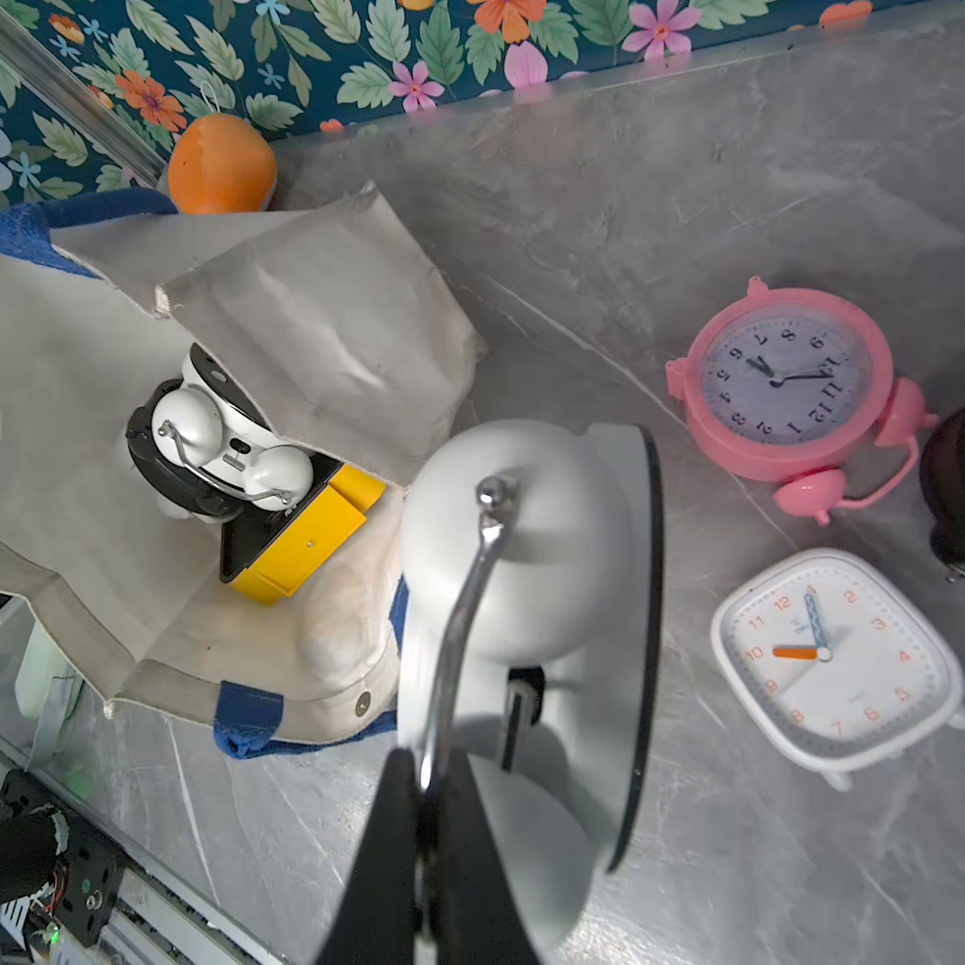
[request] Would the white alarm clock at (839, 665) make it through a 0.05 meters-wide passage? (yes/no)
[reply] no
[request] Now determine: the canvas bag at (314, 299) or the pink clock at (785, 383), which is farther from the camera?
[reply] That's the pink clock.
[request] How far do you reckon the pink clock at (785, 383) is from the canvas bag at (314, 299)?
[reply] Approximately 0.286 meters.
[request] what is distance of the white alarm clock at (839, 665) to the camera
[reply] Around 0.293 meters.
